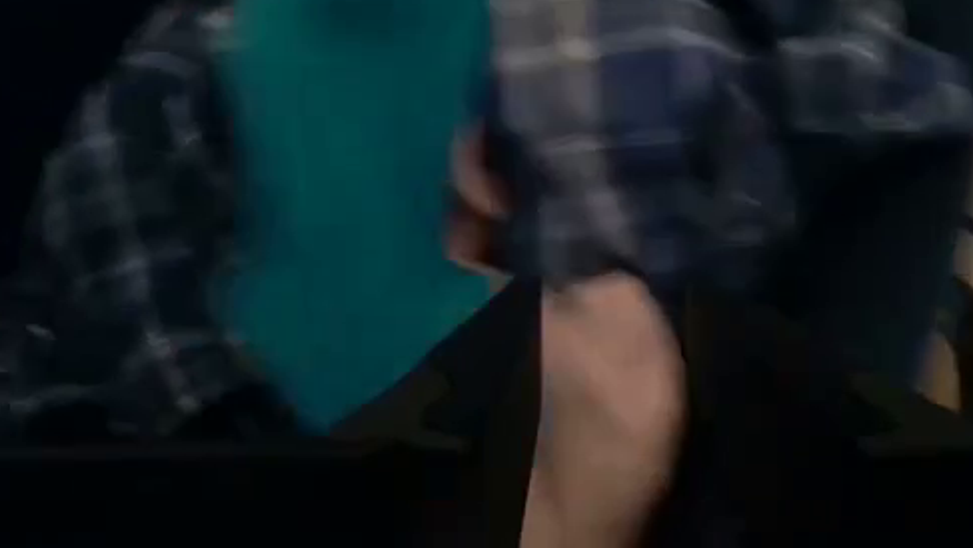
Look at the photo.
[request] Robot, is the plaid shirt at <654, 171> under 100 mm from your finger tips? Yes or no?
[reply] yes
